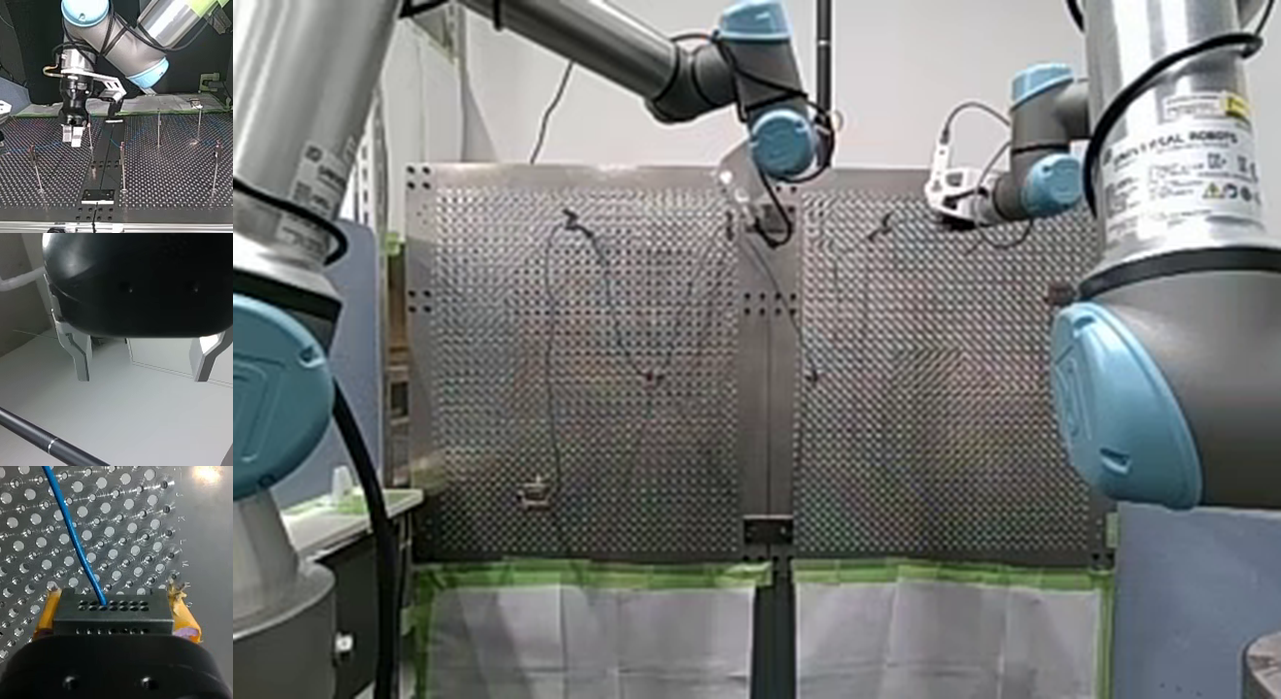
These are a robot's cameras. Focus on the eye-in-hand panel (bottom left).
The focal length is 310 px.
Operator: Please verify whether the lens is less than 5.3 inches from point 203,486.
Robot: No
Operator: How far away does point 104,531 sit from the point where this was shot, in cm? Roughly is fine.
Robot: Roughly 30 centimetres.
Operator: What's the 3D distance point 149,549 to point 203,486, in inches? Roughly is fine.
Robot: 3 inches or so.
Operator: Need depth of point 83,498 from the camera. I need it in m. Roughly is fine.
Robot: Approximately 0.29 metres.
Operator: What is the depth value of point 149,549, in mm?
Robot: About 306 millimetres from the camera.
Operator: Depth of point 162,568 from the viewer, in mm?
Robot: 312 millimetres.
